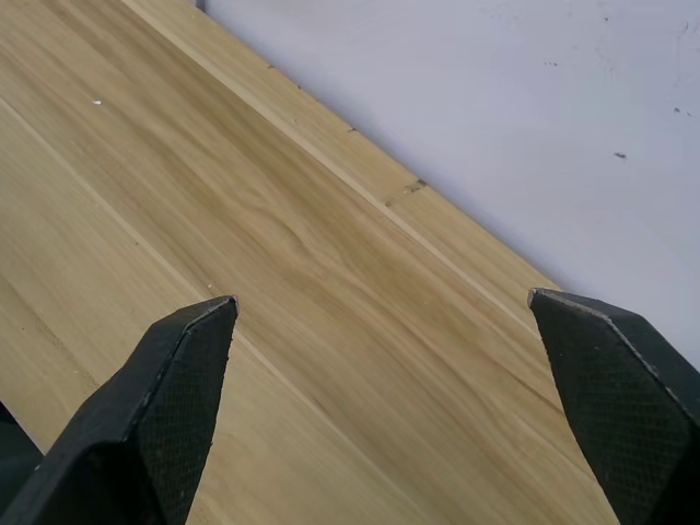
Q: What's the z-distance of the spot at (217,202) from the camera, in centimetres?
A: Depth: 28.9 cm.
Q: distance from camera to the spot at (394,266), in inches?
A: I'd say 11.4 in.
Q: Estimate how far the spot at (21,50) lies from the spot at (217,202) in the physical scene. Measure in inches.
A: Looks like 7.9 in.
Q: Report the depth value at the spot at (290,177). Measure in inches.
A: 12.1 in.
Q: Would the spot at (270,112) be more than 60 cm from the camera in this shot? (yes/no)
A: No
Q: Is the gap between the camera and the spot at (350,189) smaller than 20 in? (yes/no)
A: Yes
